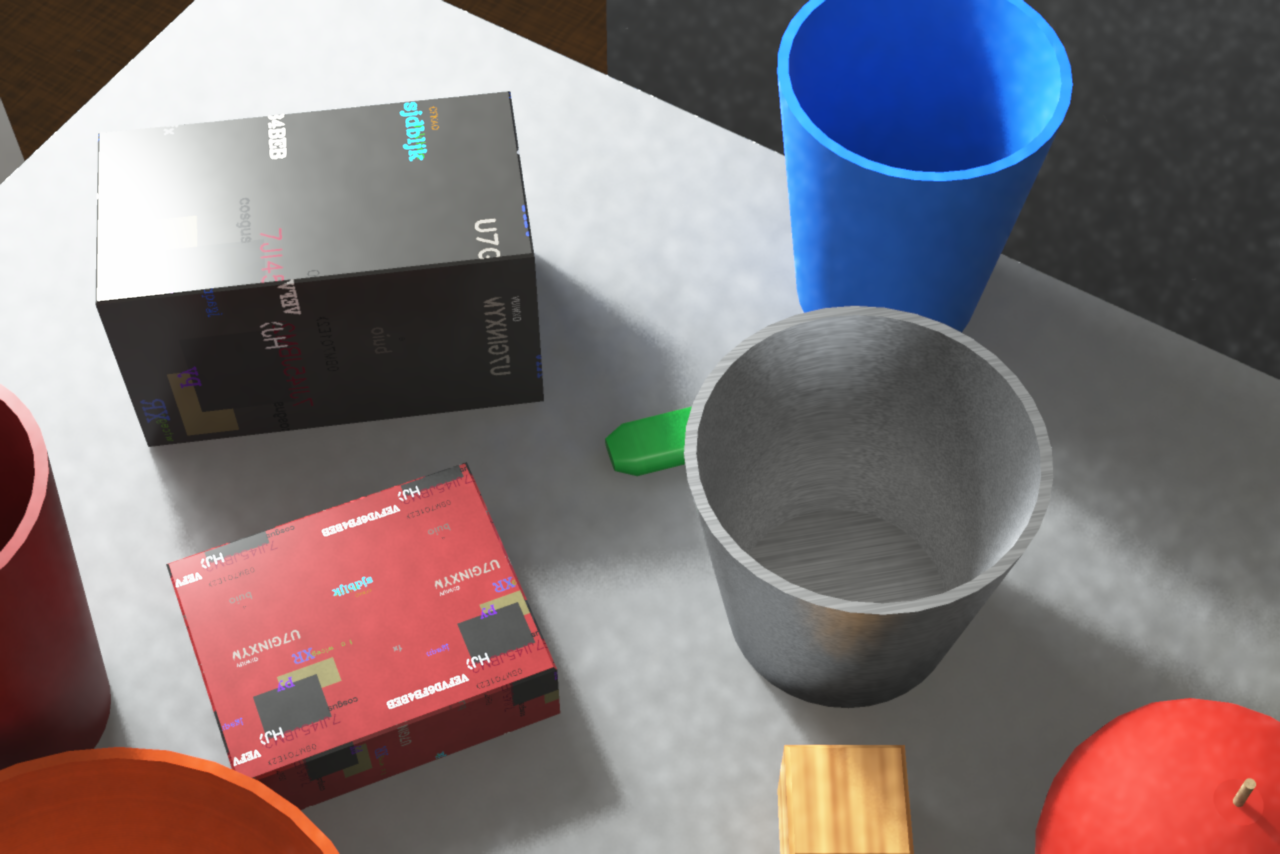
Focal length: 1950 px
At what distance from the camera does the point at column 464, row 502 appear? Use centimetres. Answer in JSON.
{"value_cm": 53.8}

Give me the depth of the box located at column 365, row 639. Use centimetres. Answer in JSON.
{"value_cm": 51.4}

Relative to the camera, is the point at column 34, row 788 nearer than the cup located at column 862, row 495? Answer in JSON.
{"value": true}

